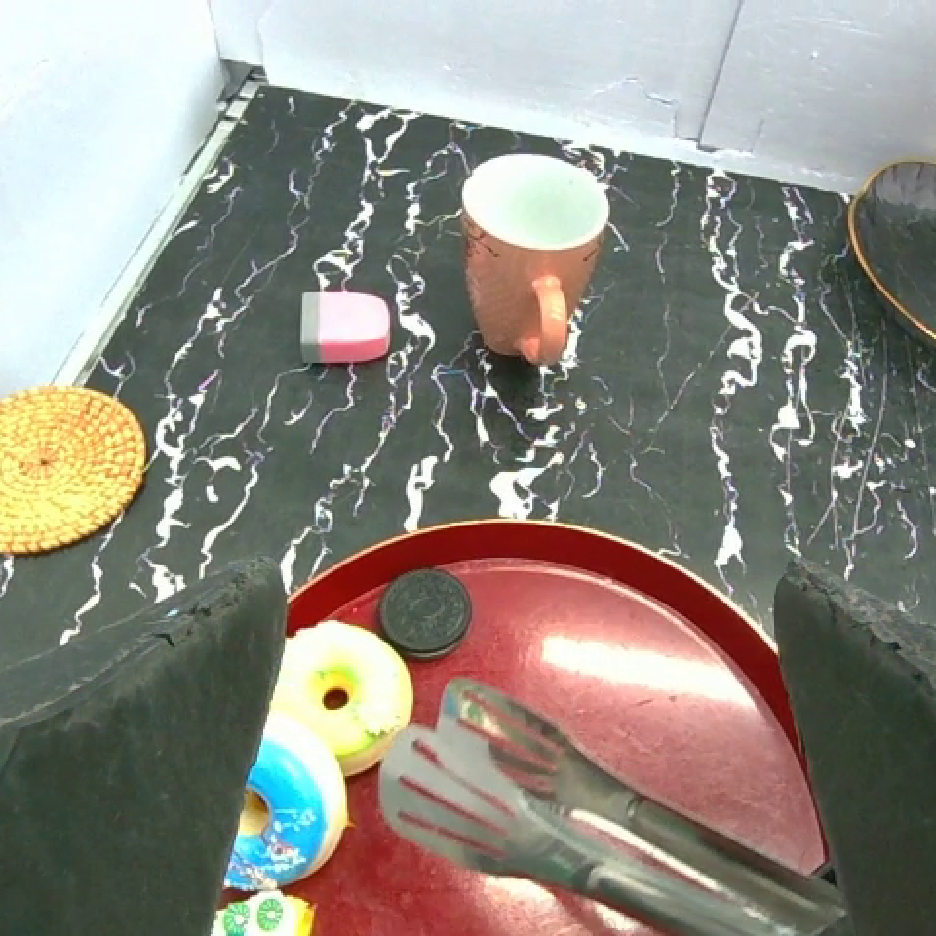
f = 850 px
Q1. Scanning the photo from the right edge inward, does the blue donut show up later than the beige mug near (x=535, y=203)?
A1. yes

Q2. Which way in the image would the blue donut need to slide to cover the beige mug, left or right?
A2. right

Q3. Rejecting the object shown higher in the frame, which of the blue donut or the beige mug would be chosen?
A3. the blue donut

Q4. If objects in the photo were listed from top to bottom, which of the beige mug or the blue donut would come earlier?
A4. the beige mug

